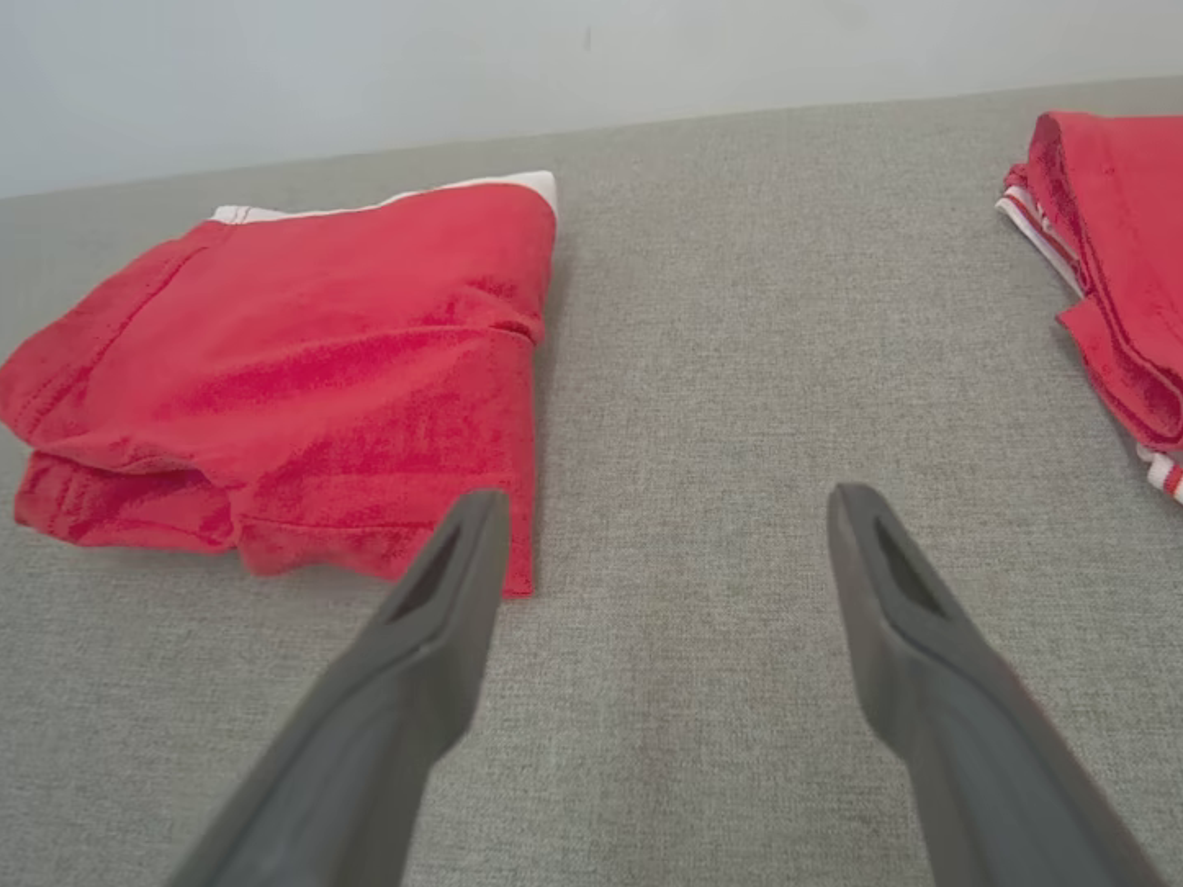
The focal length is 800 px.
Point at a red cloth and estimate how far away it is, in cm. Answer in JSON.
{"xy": [270, 398], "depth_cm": 23.0}
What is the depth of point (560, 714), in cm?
20.6
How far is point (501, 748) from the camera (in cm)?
20.3
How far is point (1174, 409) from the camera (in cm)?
21.2
